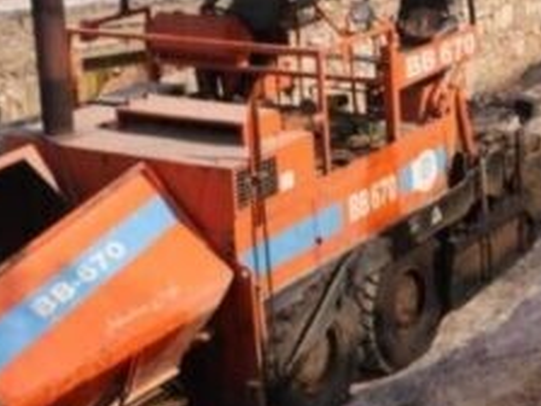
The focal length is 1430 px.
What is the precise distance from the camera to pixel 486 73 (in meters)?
15.0

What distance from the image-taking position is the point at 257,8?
309 inches

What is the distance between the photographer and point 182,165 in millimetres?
6362

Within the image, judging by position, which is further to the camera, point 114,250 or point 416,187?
point 416,187

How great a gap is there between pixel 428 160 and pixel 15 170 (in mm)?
2407

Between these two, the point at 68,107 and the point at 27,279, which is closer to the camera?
the point at 27,279

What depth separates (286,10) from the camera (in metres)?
7.82

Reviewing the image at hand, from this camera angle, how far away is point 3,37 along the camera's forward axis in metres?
12.6

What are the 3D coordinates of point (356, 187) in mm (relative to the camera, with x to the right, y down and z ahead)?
(437, -80, 7255)

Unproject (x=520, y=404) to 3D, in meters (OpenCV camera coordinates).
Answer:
(0.98, 0.79, 5.59)

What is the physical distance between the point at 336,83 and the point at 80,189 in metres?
1.80

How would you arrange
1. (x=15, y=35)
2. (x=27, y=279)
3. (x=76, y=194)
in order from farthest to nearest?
(x=15, y=35)
(x=76, y=194)
(x=27, y=279)

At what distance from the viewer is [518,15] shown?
15328mm

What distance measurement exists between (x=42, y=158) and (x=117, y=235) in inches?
39.7

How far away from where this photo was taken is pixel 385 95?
296 inches

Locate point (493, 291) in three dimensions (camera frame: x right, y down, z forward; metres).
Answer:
(1.40, 0.55, 8.89)

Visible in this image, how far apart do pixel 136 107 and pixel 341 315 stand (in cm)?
146

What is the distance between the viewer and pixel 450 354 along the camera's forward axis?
7311 millimetres

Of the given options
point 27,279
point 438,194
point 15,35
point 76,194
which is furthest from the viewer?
point 15,35

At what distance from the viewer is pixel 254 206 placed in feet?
21.1

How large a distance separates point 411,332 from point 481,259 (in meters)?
0.90

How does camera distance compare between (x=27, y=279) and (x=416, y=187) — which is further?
(x=416, y=187)

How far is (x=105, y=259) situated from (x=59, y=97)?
1.23 meters
